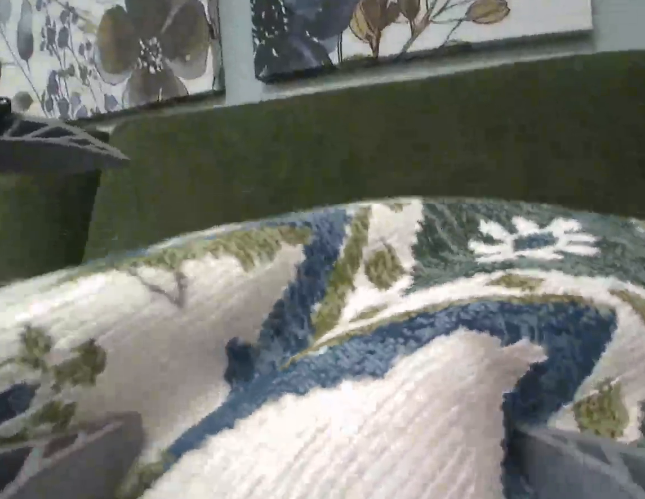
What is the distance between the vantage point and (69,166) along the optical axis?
0.283 metres

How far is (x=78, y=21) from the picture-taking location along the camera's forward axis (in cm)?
125.0

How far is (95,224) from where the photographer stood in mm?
800

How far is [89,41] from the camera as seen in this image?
48.91 inches

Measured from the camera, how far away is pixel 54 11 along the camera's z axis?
4.189 feet

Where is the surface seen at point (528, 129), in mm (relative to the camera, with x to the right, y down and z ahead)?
(212, -125, 558)

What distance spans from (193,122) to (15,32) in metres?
0.915

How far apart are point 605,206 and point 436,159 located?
17.7cm

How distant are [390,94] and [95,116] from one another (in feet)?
2.849

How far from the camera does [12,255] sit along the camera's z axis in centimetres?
81.4

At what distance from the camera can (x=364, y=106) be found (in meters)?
0.659

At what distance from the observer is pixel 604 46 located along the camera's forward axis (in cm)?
85.6

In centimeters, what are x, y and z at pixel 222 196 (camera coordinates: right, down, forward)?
(-12.6, -6.9, 69.2)

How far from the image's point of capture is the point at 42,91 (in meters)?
1.320

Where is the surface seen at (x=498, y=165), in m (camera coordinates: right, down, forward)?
(0.180, -0.087, 0.556)

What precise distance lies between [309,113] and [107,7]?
80.2 centimetres

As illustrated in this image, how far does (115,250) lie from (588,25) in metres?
0.805

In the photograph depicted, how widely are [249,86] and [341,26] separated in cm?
22.8
